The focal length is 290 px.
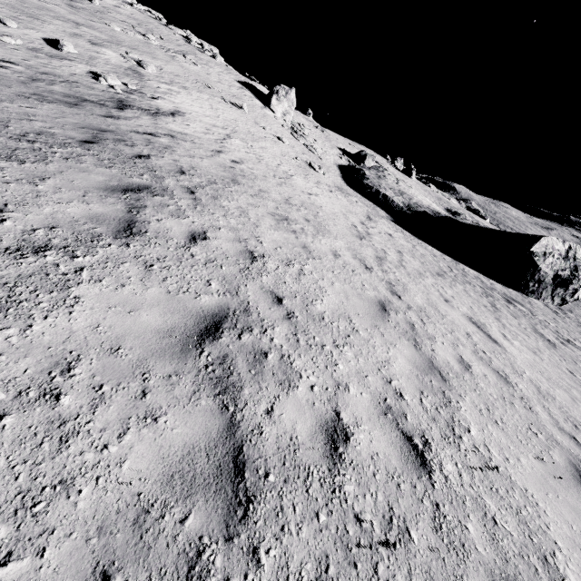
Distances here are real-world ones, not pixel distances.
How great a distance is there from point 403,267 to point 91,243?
9.72 metres

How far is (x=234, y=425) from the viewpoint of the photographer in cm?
278

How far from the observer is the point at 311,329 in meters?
4.49

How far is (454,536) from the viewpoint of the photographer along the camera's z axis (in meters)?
2.72

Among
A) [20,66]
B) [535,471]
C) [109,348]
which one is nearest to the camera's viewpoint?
[109,348]

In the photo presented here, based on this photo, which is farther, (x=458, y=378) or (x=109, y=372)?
(x=458, y=378)

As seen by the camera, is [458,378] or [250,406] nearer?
[250,406]

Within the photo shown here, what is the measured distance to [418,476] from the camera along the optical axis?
122 inches

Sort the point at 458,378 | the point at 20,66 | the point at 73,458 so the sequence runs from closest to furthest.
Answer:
the point at 73,458 < the point at 458,378 < the point at 20,66

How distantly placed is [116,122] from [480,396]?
1289 cm

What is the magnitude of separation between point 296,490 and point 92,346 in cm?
236

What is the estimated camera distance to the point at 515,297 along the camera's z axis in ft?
68.9

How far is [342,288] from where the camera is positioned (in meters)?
6.42

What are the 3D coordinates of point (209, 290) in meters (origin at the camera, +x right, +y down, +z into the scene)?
(-1.21, -0.01, 4.32)

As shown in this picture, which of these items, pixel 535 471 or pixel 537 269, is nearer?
pixel 535 471

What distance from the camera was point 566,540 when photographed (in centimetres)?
321

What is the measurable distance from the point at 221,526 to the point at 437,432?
9.70 feet

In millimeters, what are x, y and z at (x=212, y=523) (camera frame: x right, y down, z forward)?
(-566, 1699, 2119)

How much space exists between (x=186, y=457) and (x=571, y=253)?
33.9 m

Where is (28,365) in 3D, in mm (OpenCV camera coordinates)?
(-2252, 644, 2498)

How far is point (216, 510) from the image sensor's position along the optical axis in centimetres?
219

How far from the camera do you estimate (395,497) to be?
9.20 ft

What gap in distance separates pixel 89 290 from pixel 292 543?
10.8 ft
